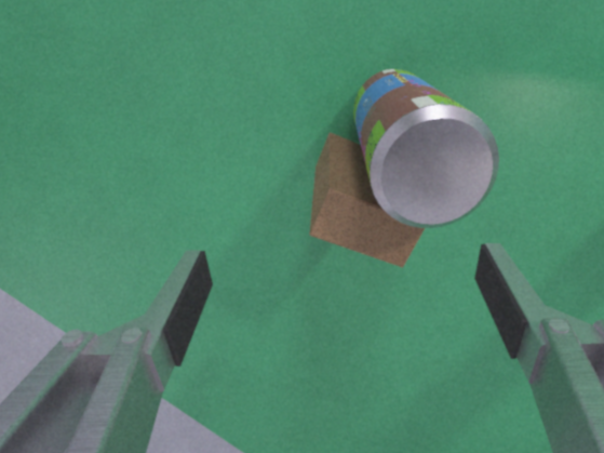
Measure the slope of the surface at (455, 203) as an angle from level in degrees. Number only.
0
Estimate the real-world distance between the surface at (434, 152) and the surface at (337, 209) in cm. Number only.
5.8
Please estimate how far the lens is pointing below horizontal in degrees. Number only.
63
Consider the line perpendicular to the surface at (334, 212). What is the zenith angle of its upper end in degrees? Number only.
0
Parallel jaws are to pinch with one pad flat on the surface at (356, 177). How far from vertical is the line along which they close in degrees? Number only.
90
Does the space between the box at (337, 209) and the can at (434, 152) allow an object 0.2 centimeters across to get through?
yes
